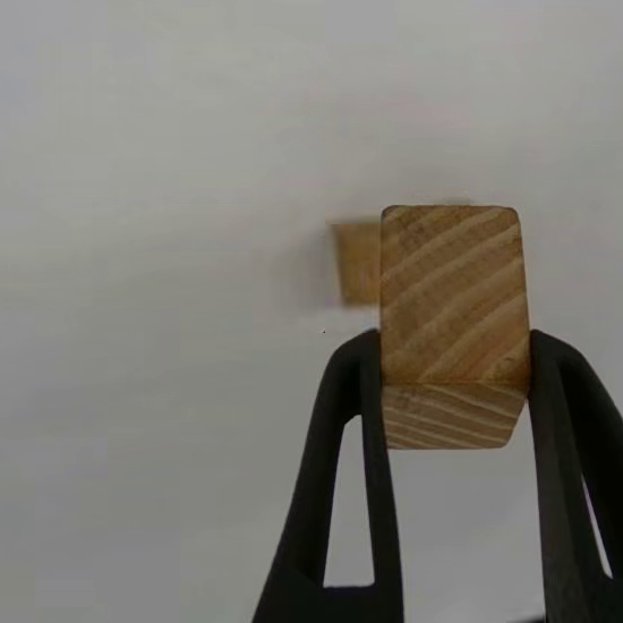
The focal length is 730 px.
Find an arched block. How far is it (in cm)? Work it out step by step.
Location: (356, 264)
Edge pixels: (353, 221), (364, 308)
Size in the image = √((364 − 353)² + (308 − 221)²) = 88 px
Real size ≈ 3.7 cm
Distance = focal length × real size ÷ size in the image = 730 × 3.7 ÷ 88 = 30.7 cm
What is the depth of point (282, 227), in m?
0.314
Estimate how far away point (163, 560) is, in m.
0.351
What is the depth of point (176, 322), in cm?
31.8
